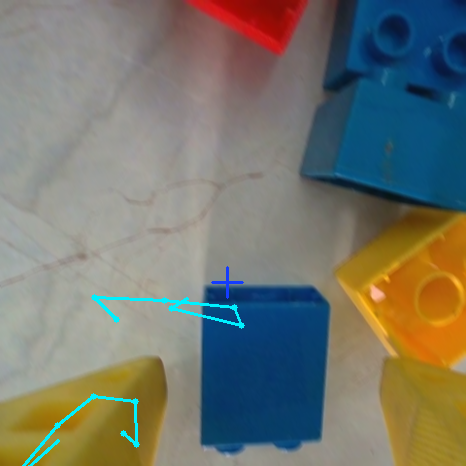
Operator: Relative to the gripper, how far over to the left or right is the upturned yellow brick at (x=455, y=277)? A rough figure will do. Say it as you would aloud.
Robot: Right: forty-six millimetres.
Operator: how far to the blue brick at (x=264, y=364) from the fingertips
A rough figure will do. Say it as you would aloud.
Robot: Four millimetres.
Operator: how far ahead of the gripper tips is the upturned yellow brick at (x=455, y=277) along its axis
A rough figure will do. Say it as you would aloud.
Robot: Thirteen millimetres.
